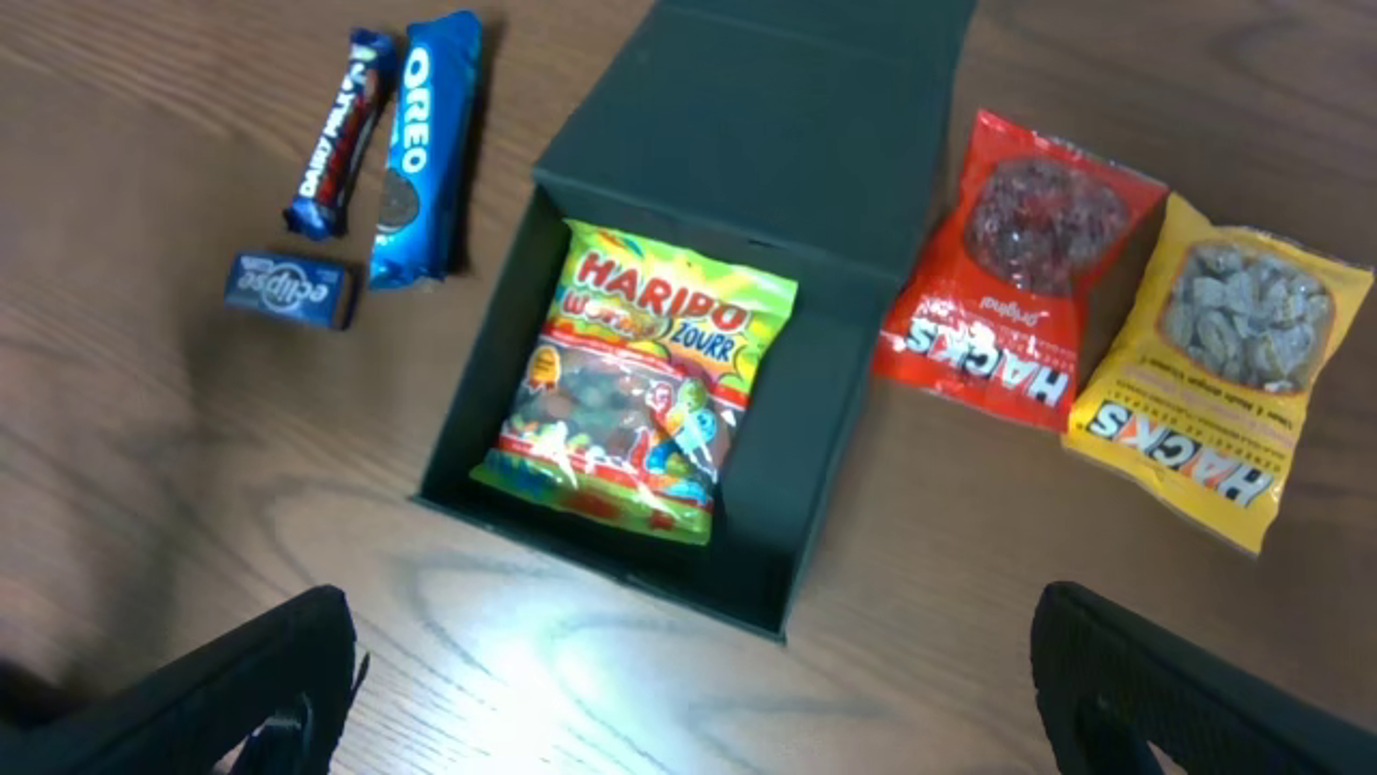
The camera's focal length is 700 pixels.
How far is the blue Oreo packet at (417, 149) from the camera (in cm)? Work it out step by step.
Physical size ≈ 4.3 cm
Opposite edges: (389, 145), (461, 156)
Size in pixels = √((461 - 389)² + (156 - 145)²) = 73 px
Depth = focal length × physical size / size in pixels = 700 × 4.3 / 73 = 41.2 cm
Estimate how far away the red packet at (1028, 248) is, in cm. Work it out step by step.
Physical size ≈ 15.9 cm
Opposite edges: (965, 400), (1072, 146)
Size in pixels = √((1072 - 965)² + (400 - 146)²) = 276 px
Depth = focal length × physical size / size in pixels = 700 × 15.9 / 276 = 40.3 cm
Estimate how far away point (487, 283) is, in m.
0.449
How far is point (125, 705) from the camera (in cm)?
6.5
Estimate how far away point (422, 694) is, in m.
0.415
